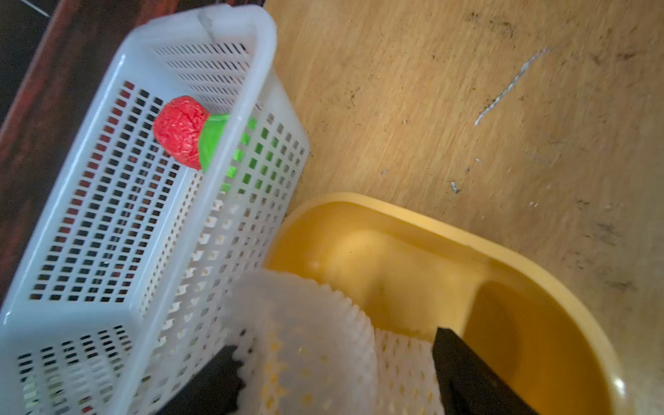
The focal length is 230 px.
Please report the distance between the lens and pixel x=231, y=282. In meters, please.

0.159 m

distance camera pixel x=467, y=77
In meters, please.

0.173 m

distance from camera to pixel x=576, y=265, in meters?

0.126 m

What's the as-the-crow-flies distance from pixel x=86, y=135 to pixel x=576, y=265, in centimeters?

41.2 cm

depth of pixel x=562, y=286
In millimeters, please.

76 mm

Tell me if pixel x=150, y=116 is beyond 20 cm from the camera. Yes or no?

yes

